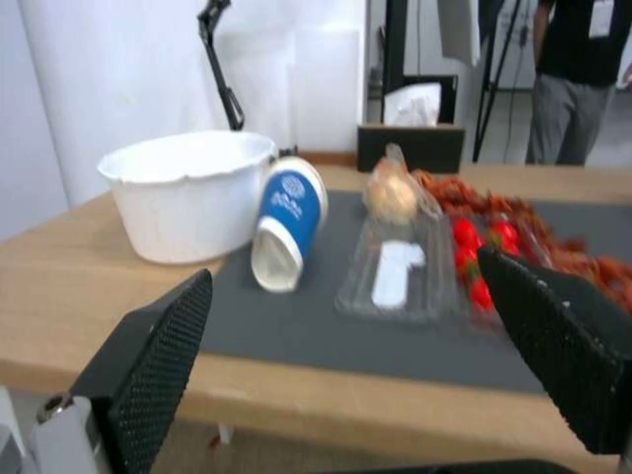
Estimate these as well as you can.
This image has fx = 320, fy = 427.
* **the surface at (219, 451) camera distance:** 105.3 centimeters
* **3D distance between the surface at (547, 232) and the surface at (203, 394):** 41.7 centimeters
* **farther from viewpoint the surface at (547, 232) vs the surface at (441, 374):** the surface at (547, 232)
* **the surface at (509, 71) distance from lens:** 220.8 centimeters
* **depth reading for the surface at (415, 415):** 23.2 centimeters
* **the surface at (203, 394) z distance from camera:** 26.3 centimeters
